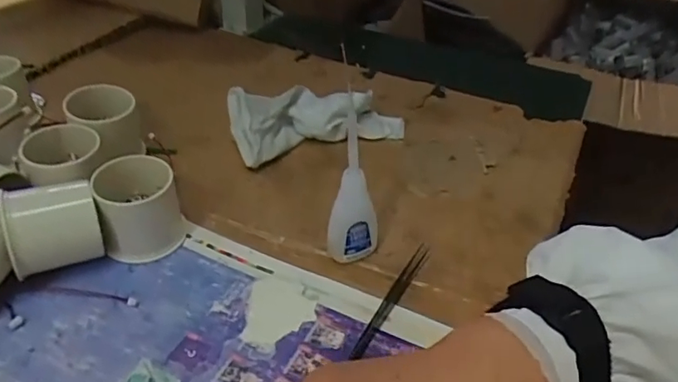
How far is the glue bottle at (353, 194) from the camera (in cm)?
34.1
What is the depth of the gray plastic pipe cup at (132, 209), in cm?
36.4
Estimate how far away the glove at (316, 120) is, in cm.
48.6
